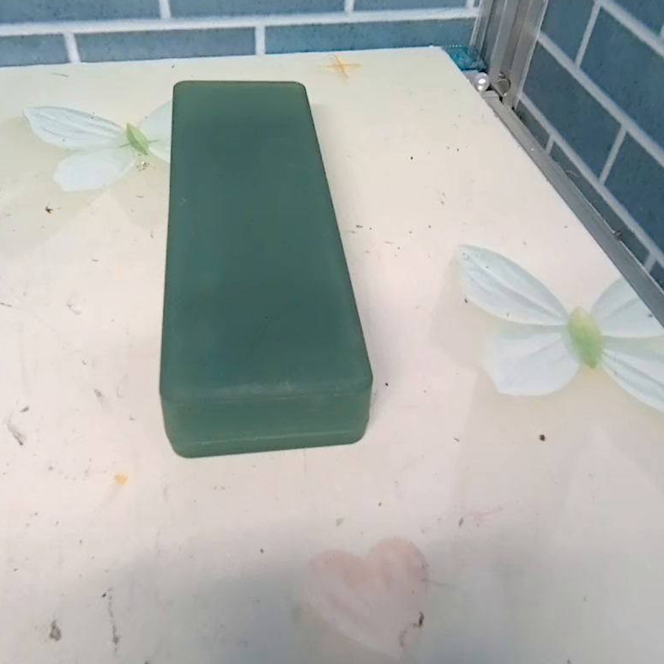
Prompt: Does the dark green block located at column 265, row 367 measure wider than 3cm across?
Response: yes

